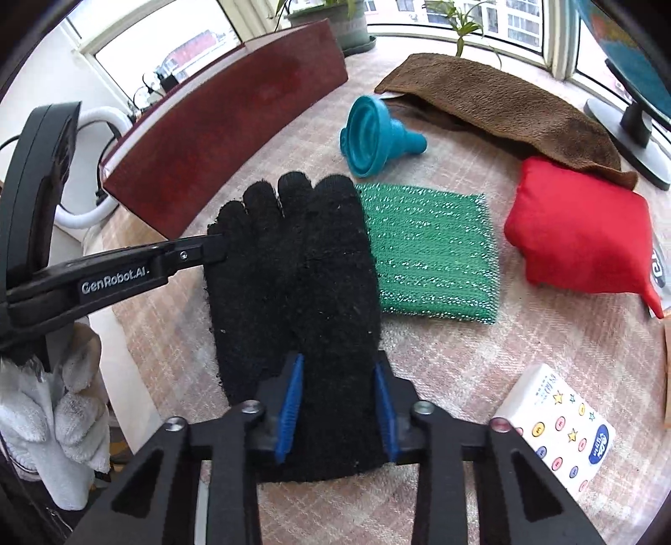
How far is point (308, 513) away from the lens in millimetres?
108

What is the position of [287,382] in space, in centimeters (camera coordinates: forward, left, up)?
(9.2, 1.8, -3.4)

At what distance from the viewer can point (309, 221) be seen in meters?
0.130

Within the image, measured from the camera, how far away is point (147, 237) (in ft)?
0.818

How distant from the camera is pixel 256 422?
0.070 m

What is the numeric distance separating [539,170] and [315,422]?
193mm

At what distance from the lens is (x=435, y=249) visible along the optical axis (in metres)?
0.130

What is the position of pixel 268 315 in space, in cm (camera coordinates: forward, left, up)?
(13.6, 3.7, -1.3)

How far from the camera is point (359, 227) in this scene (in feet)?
0.398

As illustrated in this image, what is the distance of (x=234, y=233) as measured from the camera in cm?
16.4

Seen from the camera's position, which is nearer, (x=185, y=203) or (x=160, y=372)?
(x=160, y=372)

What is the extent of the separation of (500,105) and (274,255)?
205 mm

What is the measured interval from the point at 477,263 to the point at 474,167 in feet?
0.314

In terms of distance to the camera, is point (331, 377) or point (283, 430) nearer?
point (283, 430)

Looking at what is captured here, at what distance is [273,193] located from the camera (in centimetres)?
17.4

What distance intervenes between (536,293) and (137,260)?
0.200 meters

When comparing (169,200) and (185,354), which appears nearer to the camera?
(185,354)

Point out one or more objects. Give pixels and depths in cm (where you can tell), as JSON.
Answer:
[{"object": "brown towel", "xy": [503, 101], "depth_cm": 12.8}, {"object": "red cushion", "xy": [583, 239]}, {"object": "green sparkly cloth", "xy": [432, 260], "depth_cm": 12.8}, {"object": "white card pack", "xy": [558, 428]}]
